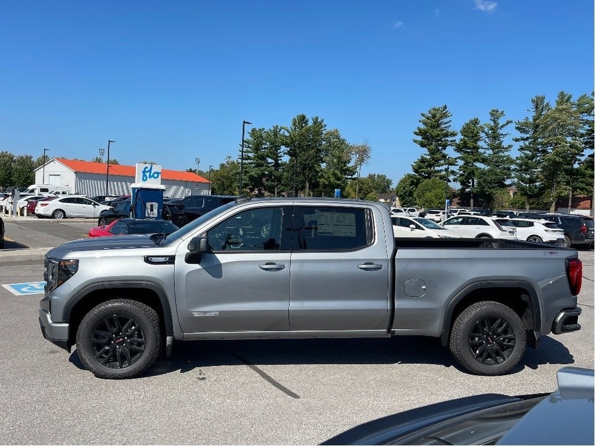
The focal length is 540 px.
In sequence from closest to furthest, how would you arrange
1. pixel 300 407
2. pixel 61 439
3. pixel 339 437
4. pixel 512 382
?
pixel 339 437
pixel 61 439
pixel 300 407
pixel 512 382

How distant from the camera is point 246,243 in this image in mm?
5508

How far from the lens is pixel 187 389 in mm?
5070

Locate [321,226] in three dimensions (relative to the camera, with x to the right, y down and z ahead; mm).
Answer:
(246, 33, 5672)

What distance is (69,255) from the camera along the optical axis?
533 centimetres

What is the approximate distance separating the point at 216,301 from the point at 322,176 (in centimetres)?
6457

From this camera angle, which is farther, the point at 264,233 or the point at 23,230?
the point at 23,230

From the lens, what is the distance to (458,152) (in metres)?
70.1

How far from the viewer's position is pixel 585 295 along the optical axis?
11258 mm

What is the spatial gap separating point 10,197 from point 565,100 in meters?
58.9

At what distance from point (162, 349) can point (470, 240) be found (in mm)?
3984

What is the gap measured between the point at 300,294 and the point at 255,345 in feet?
5.11

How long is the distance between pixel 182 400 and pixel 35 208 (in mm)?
34571

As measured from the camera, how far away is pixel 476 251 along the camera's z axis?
5707mm

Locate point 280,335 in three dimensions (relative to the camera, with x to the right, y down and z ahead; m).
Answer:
(-0.17, 1.14, 5.50)

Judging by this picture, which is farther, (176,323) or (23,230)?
(23,230)

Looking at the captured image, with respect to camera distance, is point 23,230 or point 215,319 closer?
point 215,319

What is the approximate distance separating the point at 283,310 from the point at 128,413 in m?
1.71

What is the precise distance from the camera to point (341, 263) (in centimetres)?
548

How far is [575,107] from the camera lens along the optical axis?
58125 millimetres

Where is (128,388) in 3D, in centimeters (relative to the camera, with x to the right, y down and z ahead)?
(-158, 155, 507)

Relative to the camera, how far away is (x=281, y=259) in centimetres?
543

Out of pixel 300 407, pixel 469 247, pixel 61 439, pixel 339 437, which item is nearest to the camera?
pixel 339 437
